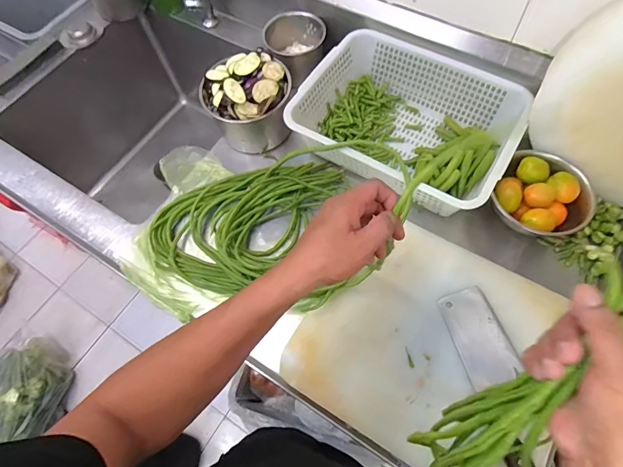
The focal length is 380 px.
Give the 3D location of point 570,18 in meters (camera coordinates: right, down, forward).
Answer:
(0.416, -0.345, 0.590)

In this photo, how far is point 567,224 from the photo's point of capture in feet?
2.104

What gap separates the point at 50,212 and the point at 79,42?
19.44 inches

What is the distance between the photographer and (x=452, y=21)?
2.281ft

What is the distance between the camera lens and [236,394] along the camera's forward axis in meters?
1.114

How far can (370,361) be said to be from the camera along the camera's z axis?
0.590 metres

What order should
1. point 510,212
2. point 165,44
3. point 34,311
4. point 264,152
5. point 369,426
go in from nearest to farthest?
1. point 369,426
2. point 510,212
3. point 264,152
4. point 165,44
5. point 34,311

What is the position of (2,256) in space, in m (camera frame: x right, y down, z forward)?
(-1.241, 0.094, 1.567)

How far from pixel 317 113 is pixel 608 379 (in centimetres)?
67.2

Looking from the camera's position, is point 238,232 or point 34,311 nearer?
point 238,232

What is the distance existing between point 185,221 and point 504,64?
0.672 metres

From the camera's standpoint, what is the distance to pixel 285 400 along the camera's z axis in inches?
43.33

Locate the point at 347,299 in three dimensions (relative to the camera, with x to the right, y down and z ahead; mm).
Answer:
(60, 109, 619)

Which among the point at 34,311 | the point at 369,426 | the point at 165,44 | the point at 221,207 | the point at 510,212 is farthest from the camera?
the point at 34,311

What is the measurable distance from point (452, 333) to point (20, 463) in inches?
21.56

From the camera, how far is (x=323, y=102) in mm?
788

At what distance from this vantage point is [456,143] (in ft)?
2.365

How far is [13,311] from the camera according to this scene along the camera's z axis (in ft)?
5.080

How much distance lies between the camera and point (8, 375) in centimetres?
125.5

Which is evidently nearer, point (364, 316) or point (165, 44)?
point (364, 316)

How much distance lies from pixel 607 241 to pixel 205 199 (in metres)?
0.737

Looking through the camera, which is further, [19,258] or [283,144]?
[19,258]

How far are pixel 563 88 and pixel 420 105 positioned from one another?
296 mm
